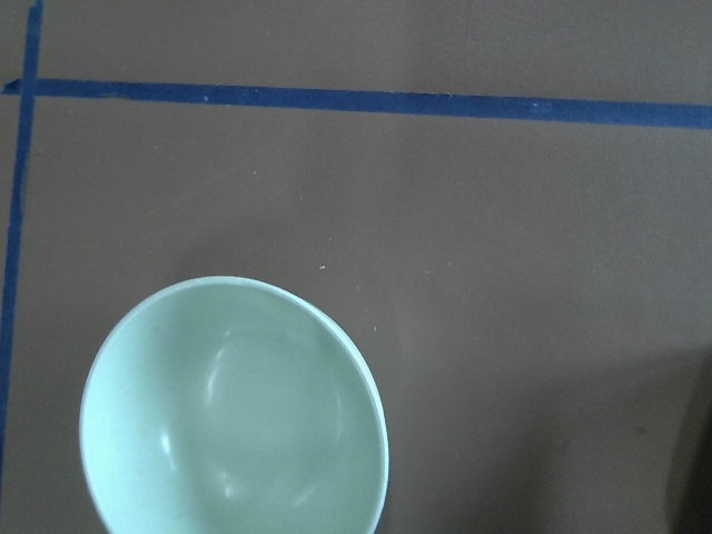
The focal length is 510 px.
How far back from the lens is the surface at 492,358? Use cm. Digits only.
24.1

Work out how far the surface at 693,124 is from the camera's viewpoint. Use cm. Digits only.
22.1

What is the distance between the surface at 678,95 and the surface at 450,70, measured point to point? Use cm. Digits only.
9.9

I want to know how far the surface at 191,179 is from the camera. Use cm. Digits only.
27.1

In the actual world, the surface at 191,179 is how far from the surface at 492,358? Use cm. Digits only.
17.7

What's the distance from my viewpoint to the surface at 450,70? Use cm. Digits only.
24.2

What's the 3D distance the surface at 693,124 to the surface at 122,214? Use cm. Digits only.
28.1

